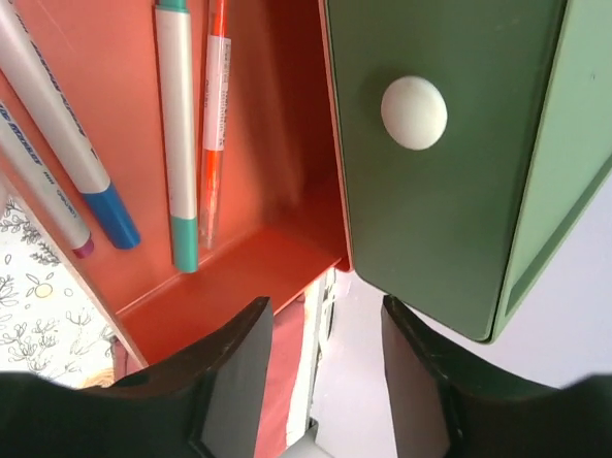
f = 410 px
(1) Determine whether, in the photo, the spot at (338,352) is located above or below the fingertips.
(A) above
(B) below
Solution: (B)
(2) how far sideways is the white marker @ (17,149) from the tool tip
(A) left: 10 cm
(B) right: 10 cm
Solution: (A)
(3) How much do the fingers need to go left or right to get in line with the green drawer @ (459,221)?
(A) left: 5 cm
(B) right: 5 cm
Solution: (B)
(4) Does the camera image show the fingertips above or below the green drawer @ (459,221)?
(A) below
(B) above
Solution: (A)
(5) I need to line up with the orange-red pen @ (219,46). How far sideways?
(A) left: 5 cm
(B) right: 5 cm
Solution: (A)
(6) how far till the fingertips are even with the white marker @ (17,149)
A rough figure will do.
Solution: 3 cm
